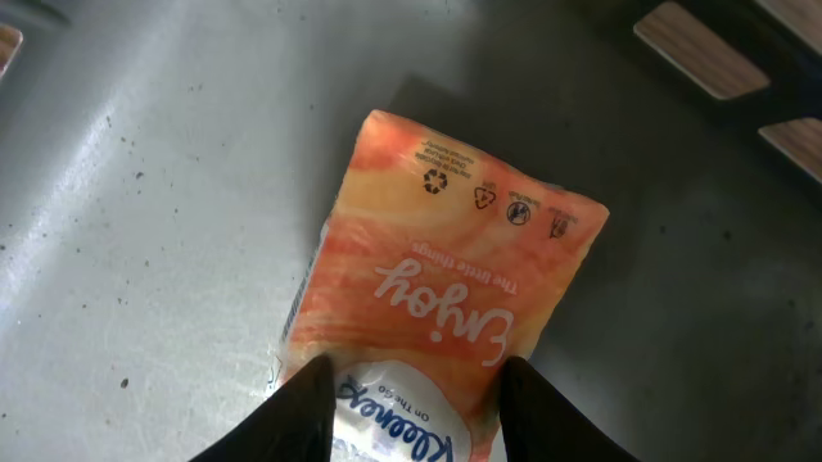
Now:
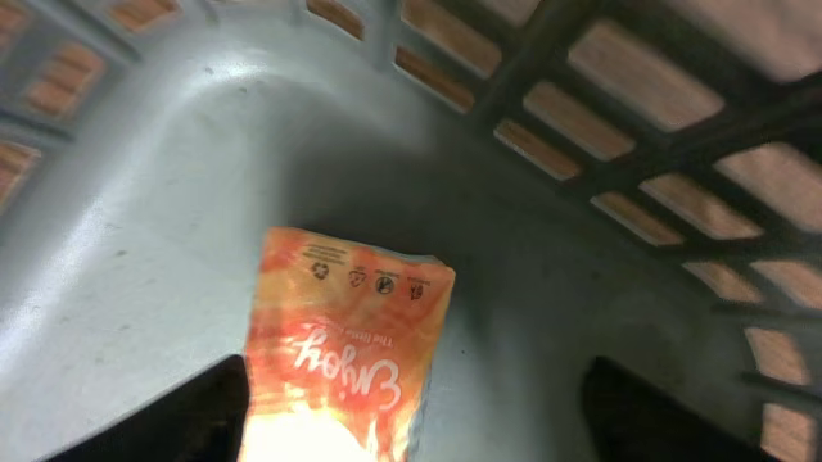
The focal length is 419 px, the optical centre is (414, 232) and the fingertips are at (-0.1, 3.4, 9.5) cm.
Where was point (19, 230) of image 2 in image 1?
[17, 141]
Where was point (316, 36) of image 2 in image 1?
out of view
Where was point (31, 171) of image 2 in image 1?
[14, 63]
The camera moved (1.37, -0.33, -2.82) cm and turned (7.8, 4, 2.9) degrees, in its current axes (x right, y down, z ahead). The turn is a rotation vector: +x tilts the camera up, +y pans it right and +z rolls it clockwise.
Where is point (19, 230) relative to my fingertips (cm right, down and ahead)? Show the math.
In image 1: (17, 141)
Lens distortion: small
Without the rotation = (17, 141) rotated by (-7.8, -4, -2.9) degrees = (-38, 217)
Shift in x = -38 − 19 = -57 px
Pixels from centre = -38 − 414 = -452 px
Depth = (focal length × move right − pixels from centre × move ahead) / shift = (419 × 1.37 − (-452) × (-2.82)) / (-57) = (574.03 − 1274.64) / (-57) = -700.61 / (-57) = 12.3 cm
Right of the camera ≈ -11.8 cm
Down from the camera ≈ -0.1 cm
Offset = (right, down, depth) − fingertips = (-11.8, -0.1, 12.3) − (-0.1, 3.4, 9.5) = (-11.7, -3.5, 2.8) cm
Is that point where the fingertips would close? no
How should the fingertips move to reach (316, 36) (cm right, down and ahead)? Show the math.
In image 1: out of view, so can't triangulate
Depth by eye ≈ 12.6 cm
Right of the camera = (x − centre x) × depth / focal length = (316 − 414) × 12.6 / 419 = -2.9 cm
Down from the camera = (y − centre y) × depth / focal length = (36 − 232) × 12.6 / 419 = -5.9 cm
Offset = (right, down, depth) − fingertips = (-2.9, -5.9, 12.6) − (-0.1, 3.4, 9.5) = (-2.8, -9.3, 3.1) cm
Is that point where the fingertips would close? no
